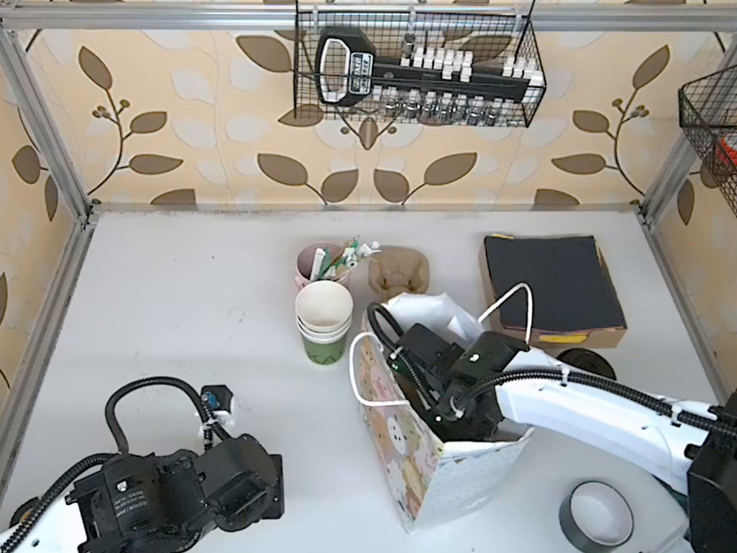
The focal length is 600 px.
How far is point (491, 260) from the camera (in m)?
1.07
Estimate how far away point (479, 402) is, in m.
0.60
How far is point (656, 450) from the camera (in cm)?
47.5
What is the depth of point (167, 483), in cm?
54.7
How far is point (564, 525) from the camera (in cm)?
83.7
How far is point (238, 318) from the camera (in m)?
1.06
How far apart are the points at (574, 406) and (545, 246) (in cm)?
60.6
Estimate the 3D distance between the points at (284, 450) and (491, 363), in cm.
44.0
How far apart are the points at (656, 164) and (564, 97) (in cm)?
27.3
